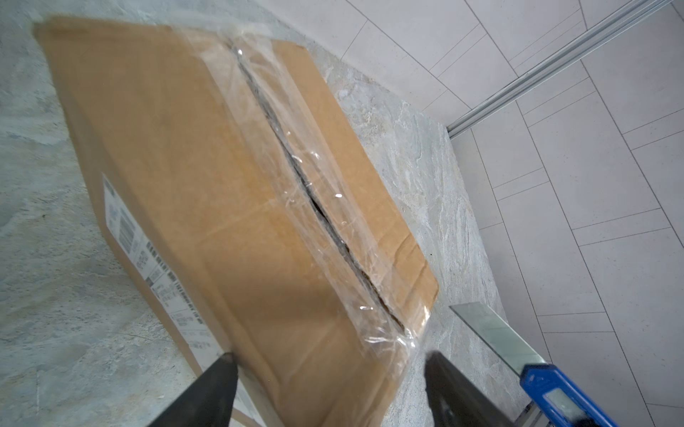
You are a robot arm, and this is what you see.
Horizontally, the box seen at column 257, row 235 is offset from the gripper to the left.
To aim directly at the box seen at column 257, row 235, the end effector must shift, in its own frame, up.
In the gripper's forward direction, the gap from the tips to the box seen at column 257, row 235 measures 25 mm.
